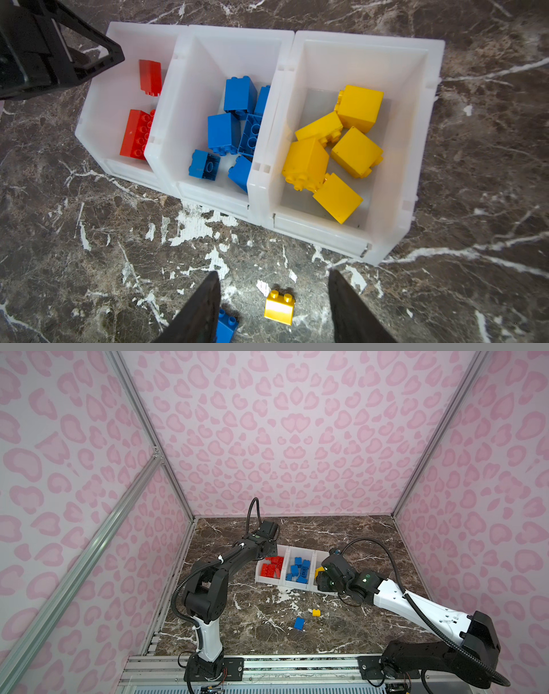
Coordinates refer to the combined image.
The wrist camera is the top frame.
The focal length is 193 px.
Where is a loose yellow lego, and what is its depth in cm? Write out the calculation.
Location: (279, 308)
Endpoints: (265, 303), (293, 311)
Size in the image = √((293 − 265)² + (311 − 303)²) = 29 px
True size ≈ 3.1 cm
Depth = focal length × true size ÷ size in the image = 193 × 3.1 ÷ 29 = 20.6 cm
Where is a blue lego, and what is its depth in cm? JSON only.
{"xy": [227, 325], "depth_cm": 22.7}
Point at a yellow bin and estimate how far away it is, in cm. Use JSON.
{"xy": [368, 37], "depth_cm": 16.2}
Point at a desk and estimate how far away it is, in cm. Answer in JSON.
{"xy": [89, 267], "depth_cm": 30.2}
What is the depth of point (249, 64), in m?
0.23
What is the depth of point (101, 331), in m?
0.28
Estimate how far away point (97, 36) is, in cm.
18.8
